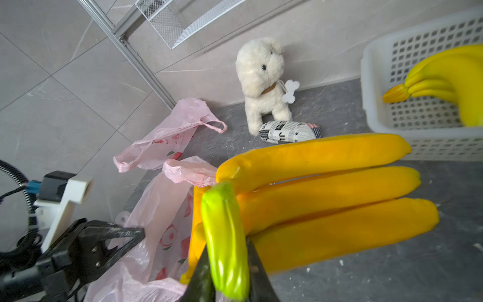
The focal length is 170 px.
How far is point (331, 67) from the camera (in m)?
0.500
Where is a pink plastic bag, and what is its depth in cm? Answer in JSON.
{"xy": [163, 145], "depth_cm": 64.0}
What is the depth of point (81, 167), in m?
0.634
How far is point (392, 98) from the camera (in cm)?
35.1
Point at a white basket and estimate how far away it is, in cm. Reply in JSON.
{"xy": [423, 118], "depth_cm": 31.4}
